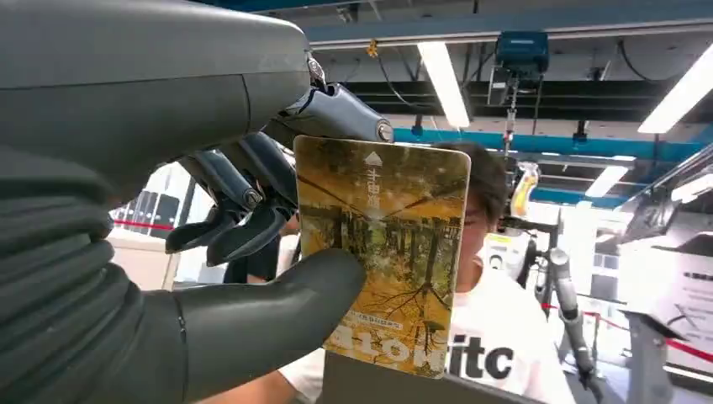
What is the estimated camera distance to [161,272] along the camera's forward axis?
61.4 cm

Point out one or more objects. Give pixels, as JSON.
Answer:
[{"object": "card", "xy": [382, 262]}, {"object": "seated person", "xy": [483, 354]}]
